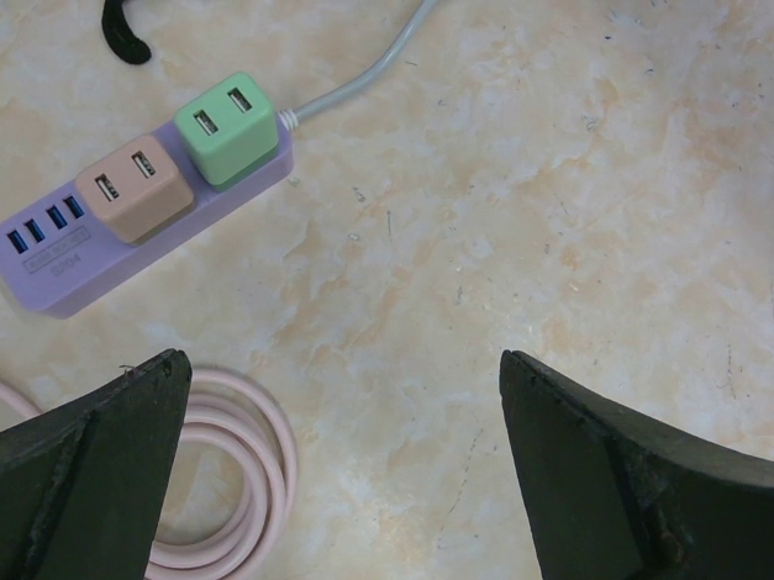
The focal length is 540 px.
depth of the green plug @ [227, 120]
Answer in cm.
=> 22.9 cm
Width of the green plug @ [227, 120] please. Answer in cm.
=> 4.1 cm
